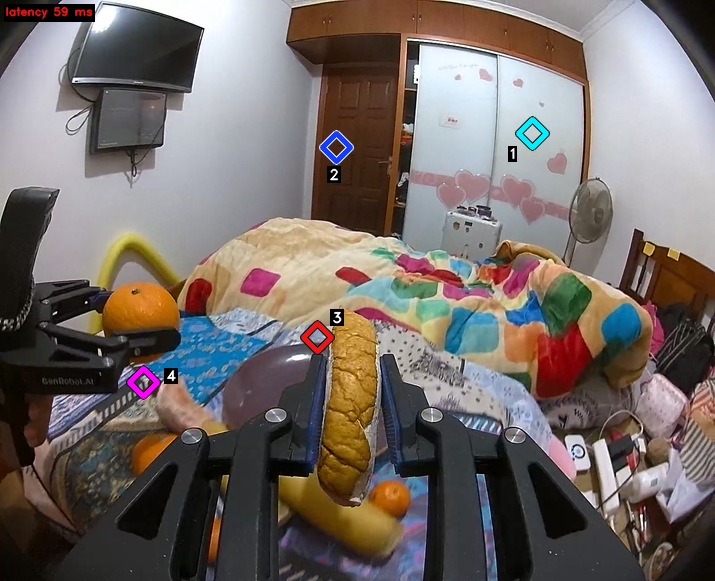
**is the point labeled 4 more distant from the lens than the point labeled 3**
nope

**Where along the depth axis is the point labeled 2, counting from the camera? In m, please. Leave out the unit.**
2.49

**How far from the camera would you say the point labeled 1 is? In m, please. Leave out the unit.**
1.43

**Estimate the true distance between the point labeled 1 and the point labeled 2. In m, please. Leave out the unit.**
1.84

